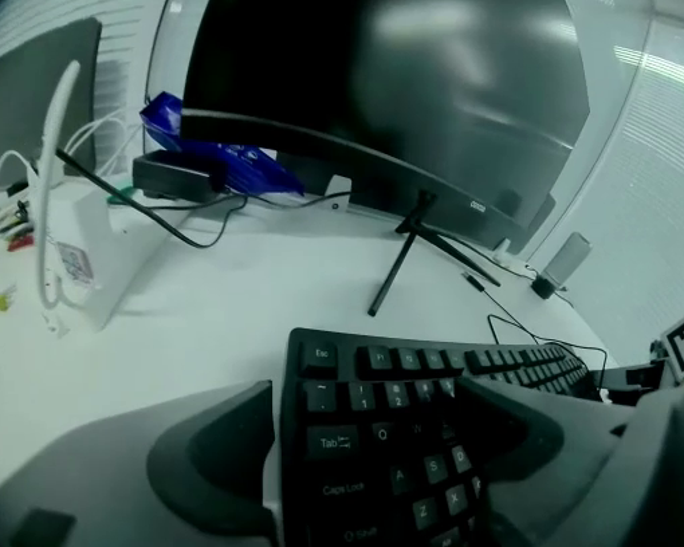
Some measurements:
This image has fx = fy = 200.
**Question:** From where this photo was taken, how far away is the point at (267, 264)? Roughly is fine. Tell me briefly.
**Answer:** 19 centimetres from the camera.

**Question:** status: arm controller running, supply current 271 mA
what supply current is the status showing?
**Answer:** the supply current is 271 mA.

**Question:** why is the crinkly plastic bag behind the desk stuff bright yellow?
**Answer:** it isn't yellow, the crinkly plastic bag is blue.

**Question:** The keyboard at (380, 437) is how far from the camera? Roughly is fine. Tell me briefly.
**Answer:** Maybe 8 centimetres.

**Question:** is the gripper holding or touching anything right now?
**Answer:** its jaws are open around the left part of the black keyboard, but it's hard to tell if they're actually touching it.

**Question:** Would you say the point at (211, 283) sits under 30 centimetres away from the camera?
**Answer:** Yes.

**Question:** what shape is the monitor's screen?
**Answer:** it's a wide rectangle, though the lens makes it look a bit warped.

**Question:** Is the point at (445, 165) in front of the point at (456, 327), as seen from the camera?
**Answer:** Yes.

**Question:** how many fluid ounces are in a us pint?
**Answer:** there are 16 us fluid ounces in a us pint.

